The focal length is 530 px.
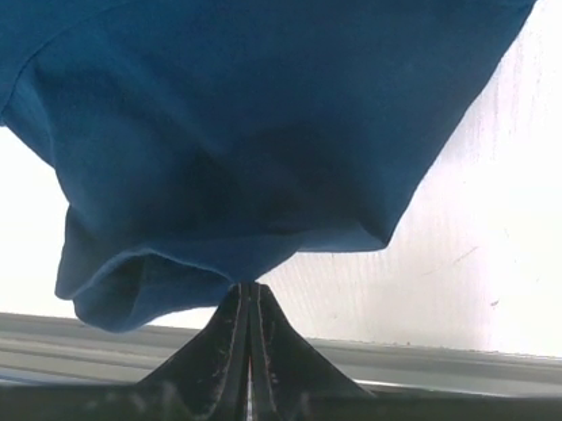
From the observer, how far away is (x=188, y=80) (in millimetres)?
182

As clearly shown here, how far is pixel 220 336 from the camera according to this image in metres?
0.093

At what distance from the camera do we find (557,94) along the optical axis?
176 mm

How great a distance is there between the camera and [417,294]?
9.79 inches

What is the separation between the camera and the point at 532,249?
0.217 metres

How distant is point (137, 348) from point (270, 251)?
20.9cm

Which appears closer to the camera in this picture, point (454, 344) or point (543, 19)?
point (543, 19)

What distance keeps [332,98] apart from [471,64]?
4.5 cm

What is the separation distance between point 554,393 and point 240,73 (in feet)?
0.793

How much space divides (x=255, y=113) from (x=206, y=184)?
35mm

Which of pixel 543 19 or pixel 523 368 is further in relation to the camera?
pixel 523 368

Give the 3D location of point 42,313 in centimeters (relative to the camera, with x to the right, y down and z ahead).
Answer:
(-18.1, 7.8, 36.3)

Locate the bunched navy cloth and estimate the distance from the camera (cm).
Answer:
[224,108], 18.7 cm

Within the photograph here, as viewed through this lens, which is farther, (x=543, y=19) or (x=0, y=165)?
(x=0, y=165)

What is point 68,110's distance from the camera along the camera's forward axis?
194 mm

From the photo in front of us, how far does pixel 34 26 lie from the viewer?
0.179m

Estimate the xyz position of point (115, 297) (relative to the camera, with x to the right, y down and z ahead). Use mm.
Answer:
(-72, 38, 211)

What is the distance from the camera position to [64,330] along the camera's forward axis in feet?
1.219
